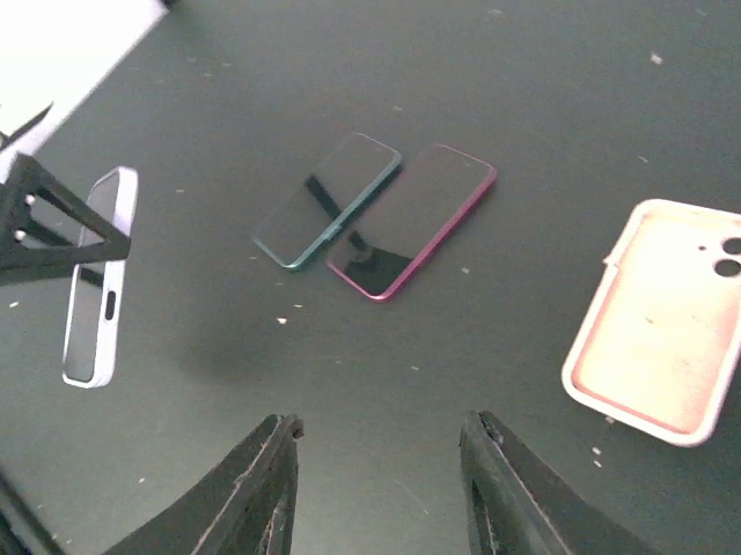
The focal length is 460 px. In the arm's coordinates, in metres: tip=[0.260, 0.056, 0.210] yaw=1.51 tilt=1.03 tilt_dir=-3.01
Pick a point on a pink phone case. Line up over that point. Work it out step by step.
Pink phone case: pixel (490, 179)
Spot straight below the gripper: (482, 512)
Offset right in the image ~ 0.037 m
Offset up in the image ~ 0.238 m
Image right, in the arm's axes = (cos(yaw), sin(yaw)) = (cos(1.51), sin(1.51)) = (0.061, 0.998)
Image up, in the arm's axes = (-sin(yaw), cos(yaw)) = (-0.998, 0.061)
Move = offset right * image right + offset up * image up = 0.037 * (0.061, 0.998) + 0.238 * (-0.998, 0.061) = (-0.235, 0.051) m
New position = tip + move = (0.260, 0.056) + (-0.235, 0.051) = (0.025, 0.107) m
Length of the move = sqrt((-0.235)**2 + 0.051**2) = 0.240 m
Already lined up (within 0.02 m)? 0.240 >= 0.02, so no
